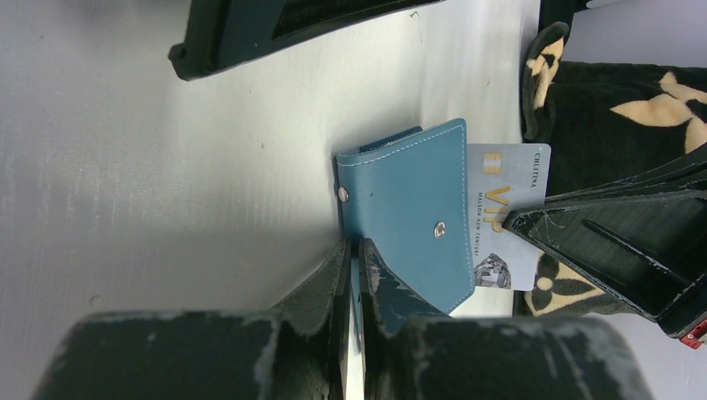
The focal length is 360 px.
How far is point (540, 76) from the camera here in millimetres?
414

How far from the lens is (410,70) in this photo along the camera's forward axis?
187mm

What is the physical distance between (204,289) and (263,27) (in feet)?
0.241

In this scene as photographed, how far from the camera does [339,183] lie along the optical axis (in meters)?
0.144

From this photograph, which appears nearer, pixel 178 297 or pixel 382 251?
pixel 178 297

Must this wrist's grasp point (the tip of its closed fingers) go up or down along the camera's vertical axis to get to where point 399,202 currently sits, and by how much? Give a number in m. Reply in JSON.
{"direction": "up", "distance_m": 0.018}

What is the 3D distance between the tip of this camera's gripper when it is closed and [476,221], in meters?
0.084

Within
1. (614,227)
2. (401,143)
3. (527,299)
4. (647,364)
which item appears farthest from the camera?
(647,364)

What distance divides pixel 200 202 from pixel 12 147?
4.0cm

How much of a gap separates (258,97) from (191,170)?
0.031 meters

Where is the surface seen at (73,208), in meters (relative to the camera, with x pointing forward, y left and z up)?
(0.075, 0.060, -0.002)

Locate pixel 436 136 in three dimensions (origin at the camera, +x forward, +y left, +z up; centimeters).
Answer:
(16.4, -3.5, 2.9)

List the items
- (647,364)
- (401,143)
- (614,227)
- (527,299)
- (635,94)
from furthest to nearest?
1. (647,364)
2. (527,299)
3. (635,94)
4. (614,227)
5. (401,143)

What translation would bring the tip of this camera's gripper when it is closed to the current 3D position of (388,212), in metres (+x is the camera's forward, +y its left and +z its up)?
(0.004, -0.014, 0.014)

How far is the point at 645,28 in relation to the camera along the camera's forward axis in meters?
0.588

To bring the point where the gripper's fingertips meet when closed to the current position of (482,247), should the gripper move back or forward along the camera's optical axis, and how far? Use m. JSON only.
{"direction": "forward", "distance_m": 0.054}

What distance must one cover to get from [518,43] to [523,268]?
10.60 inches

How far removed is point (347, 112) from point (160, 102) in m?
0.075

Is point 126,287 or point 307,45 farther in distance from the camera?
point 307,45

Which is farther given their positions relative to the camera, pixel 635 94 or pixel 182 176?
pixel 635 94

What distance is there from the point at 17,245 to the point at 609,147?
479 millimetres

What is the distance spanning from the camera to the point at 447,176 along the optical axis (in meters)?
0.175

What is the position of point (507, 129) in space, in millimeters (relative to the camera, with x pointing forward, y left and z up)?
(368, -152, 73)

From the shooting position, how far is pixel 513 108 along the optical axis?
1.232 ft

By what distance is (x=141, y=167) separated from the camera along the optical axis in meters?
0.085

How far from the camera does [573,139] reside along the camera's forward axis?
16.16 inches

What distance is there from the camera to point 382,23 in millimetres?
160
